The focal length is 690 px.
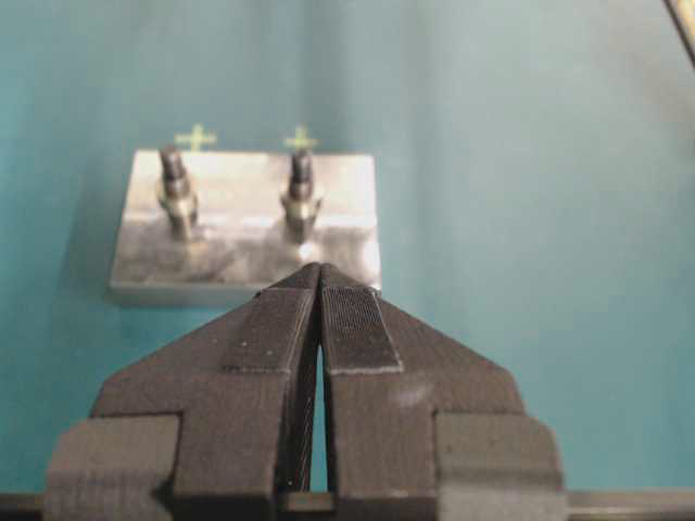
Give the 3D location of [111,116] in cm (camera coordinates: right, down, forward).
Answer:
(-15.0, -9.4, 46.4)

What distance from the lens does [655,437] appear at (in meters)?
0.347

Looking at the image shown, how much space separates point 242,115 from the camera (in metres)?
0.468

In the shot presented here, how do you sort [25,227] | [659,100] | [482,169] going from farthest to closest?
[659,100], [482,169], [25,227]

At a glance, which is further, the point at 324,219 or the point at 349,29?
the point at 349,29

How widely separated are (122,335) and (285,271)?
0.094 m

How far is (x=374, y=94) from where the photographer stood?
0.485 meters

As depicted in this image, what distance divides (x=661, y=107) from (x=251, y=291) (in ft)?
1.073

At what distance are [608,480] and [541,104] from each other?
26.4 cm

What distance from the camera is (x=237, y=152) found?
0.448 m

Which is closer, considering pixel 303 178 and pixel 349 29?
pixel 303 178

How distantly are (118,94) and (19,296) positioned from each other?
0.166m

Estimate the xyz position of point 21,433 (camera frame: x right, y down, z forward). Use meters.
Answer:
(-0.153, 0.087, 0.336)

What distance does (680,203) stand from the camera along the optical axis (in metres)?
0.438

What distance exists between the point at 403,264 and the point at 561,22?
27.3cm

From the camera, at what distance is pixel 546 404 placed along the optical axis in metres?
0.355

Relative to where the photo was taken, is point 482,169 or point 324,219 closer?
point 324,219

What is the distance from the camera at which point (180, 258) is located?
1.217ft

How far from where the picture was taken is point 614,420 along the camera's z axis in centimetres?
35.2

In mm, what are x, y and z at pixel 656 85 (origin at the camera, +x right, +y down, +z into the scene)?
(235, -125, 502)

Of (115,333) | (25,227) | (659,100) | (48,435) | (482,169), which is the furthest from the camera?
(659,100)

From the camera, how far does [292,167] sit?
35.3 centimetres

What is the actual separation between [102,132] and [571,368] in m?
0.325
